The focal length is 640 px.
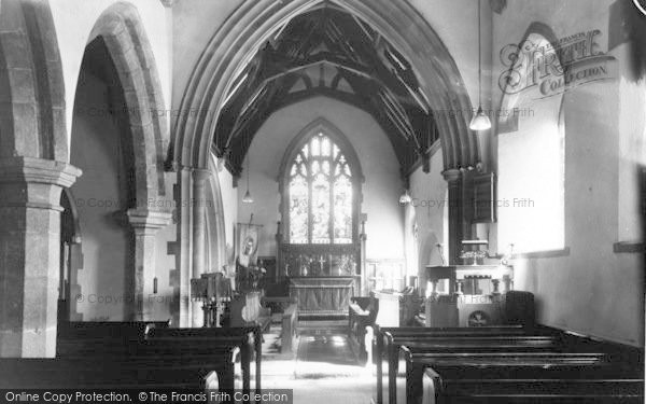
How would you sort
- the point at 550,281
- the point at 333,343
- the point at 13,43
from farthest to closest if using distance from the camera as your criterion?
the point at 333,343, the point at 550,281, the point at 13,43

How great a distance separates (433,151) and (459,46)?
424cm

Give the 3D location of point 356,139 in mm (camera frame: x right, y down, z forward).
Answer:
(851, -1567, 16062)

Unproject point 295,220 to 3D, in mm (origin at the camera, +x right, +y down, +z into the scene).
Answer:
(-688, 459, 16047)

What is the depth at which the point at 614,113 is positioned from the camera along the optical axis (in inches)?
203

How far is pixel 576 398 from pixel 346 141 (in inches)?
532

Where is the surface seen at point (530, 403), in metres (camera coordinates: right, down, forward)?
(0.86, 0.84, 2.67)

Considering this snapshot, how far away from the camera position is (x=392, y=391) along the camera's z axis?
4531mm

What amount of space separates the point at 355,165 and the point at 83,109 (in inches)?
351

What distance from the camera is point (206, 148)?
854 cm

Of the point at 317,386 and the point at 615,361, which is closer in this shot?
the point at 615,361

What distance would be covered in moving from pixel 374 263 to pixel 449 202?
7.34 metres

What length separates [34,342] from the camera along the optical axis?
4.68 metres

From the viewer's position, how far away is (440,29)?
8.59 metres

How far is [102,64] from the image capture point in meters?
7.84

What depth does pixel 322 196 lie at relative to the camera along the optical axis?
16.1 metres

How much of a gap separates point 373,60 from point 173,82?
4642mm

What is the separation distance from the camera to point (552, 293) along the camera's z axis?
6410mm

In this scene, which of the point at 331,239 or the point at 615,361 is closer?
the point at 615,361

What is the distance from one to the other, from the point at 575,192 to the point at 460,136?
278 centimetres

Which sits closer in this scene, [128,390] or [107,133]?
[128,390]

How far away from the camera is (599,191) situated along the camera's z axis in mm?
5387

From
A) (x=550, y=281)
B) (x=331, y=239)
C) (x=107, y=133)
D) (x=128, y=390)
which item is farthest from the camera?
(x=331, y=239)
